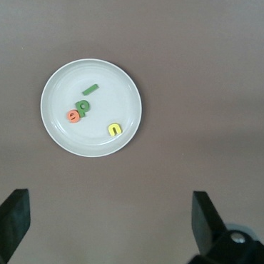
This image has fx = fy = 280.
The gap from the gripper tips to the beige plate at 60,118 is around 42.2 centimetres.
